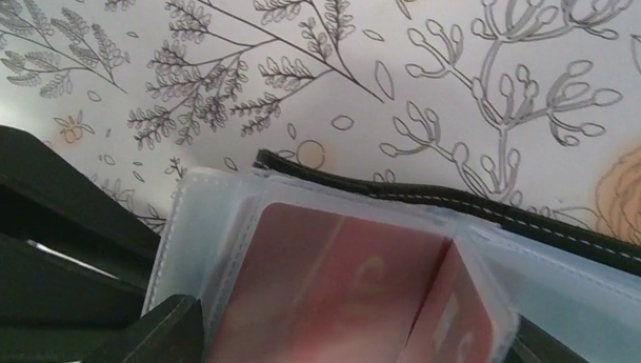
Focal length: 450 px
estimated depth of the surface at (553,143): 11cm
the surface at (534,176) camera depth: 12cm
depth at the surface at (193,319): 9cm
